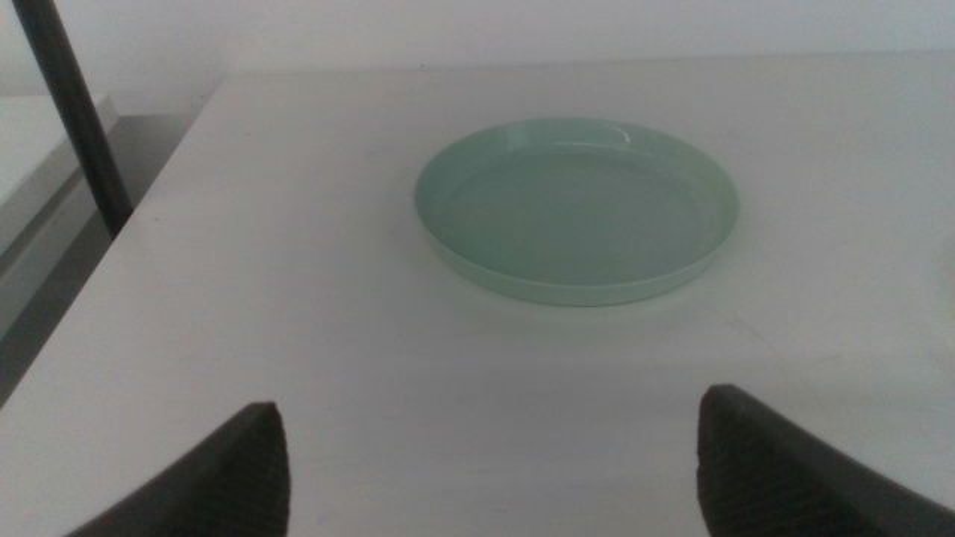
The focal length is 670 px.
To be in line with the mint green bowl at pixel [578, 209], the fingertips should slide 5.8cm right.
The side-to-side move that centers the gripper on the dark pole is 22.9cm left.
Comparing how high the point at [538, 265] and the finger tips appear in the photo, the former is higher.
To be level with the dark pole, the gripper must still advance 29.5cm.
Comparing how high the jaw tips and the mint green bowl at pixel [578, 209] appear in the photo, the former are lower.
